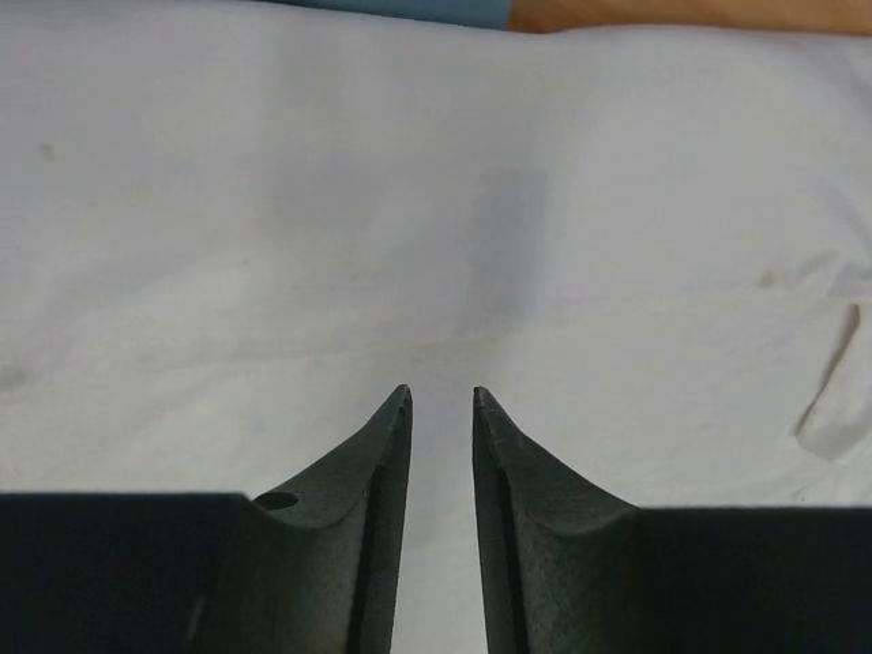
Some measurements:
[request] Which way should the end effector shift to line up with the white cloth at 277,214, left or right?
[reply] Left
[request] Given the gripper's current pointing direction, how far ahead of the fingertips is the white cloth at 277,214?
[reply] 2.5 in
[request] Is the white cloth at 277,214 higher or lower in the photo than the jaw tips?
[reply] Higher
